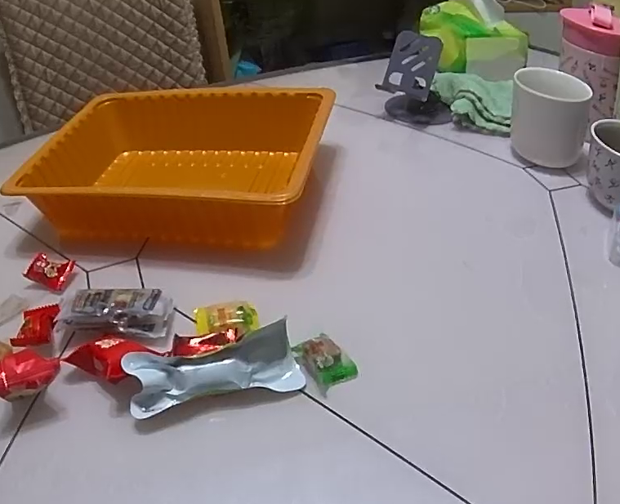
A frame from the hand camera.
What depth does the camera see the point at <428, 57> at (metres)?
About 0.670 m.
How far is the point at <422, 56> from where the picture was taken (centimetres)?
It's about 67.4 cm away.
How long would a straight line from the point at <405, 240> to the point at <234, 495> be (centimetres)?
Around 27.3 cm, point to point.
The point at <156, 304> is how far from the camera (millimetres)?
I'd say 442 mm.
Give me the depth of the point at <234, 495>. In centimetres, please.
Somewhere near 33.6 cm.
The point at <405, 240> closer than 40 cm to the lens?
no
